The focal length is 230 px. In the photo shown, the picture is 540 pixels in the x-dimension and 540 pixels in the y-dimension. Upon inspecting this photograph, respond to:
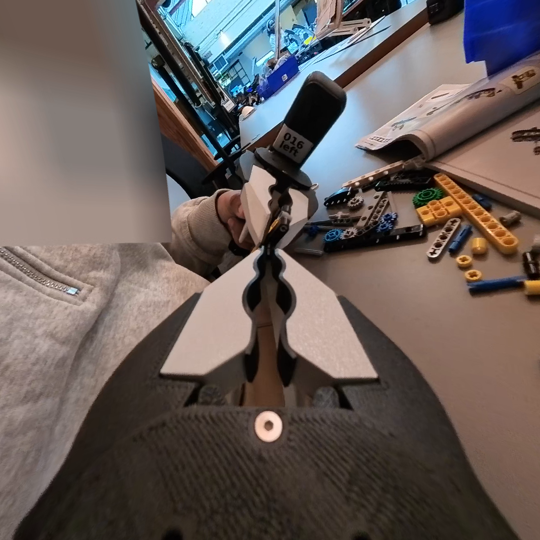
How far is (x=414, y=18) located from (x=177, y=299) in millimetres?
918

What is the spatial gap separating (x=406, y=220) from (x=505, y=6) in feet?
0.70

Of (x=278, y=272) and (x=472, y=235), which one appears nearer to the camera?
(x=278, y=272)

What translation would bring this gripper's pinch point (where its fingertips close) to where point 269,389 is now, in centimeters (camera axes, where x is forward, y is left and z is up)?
(2.1, 0.1, -10.6)

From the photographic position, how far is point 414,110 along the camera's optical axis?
1.056 ft

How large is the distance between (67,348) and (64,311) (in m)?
0.03

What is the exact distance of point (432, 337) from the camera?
5.20 inches

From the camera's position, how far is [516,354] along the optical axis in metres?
0.11

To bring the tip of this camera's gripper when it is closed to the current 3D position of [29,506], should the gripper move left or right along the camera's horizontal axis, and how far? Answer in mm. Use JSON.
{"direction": "left", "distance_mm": 129}

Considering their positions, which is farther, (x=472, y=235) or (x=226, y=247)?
(x=226, y=247)

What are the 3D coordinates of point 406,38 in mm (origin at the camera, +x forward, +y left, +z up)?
(620, -374, 632)

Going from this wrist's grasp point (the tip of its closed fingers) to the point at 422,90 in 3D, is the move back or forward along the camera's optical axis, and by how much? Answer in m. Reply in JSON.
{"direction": "forward", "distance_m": 0.197}

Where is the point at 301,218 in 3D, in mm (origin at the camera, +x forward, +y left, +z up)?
(192, -27, 43)

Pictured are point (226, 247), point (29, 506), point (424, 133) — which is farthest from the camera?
point (226, 247)

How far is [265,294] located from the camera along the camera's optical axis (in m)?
0.25

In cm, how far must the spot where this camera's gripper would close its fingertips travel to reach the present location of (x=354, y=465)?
12.2

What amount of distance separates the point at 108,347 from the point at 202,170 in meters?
1.36

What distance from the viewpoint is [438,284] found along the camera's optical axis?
0.15 meters

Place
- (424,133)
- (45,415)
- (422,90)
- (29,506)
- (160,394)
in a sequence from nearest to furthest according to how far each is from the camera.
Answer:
(160,394) < (29,506) < (45,415) < (424,133) < (422,90)

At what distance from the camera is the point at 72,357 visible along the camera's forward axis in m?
0.17

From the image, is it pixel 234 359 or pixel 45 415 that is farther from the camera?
pixel 45 415

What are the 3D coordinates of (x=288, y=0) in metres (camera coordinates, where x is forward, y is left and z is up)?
(4.229, -0.339, 5.037)

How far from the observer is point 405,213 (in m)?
0.21

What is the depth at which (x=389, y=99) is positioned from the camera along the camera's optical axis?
403mm

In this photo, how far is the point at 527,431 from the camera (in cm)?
9.2

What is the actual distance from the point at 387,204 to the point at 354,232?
47 millimetres

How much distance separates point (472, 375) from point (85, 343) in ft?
0.86
